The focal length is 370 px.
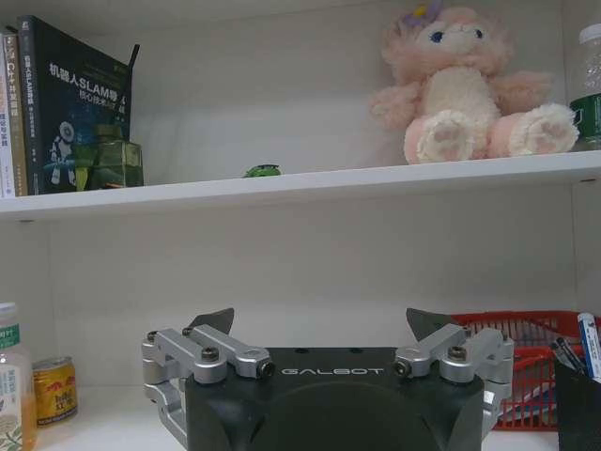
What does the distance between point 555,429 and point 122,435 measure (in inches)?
23.16

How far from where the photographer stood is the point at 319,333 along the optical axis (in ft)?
2.174

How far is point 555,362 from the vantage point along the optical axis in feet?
1.399

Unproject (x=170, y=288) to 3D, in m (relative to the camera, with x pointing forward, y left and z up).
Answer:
(0.691, 0.244, -0.109)

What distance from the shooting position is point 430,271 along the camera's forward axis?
0.640m

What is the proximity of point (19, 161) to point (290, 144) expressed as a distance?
40.9 cm

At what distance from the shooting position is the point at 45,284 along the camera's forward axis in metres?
0.704

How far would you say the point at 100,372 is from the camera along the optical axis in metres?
0.711

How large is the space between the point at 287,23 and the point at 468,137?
413 mm

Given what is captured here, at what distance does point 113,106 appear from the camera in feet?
2.138

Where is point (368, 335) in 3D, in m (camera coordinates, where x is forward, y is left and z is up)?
(0.653, -0.120, -0.186)

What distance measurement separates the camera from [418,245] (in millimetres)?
640

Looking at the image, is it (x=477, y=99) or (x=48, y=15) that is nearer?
(x=477, y=99)

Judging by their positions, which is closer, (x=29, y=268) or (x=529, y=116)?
(x=529, y=116)

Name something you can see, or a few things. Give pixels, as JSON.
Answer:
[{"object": "tiny green toy car", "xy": [262, 170]}]

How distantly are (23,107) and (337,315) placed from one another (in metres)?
0.575

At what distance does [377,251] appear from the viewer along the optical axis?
64.8 centimetres

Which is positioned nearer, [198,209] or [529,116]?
[529,116]
